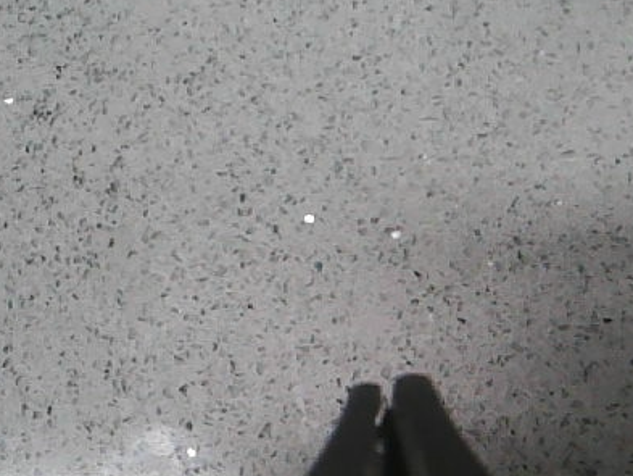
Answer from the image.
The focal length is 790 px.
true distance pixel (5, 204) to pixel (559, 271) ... 178 mm
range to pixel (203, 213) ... 259 mm
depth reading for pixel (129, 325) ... 254 mm
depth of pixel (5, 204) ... 266 mm
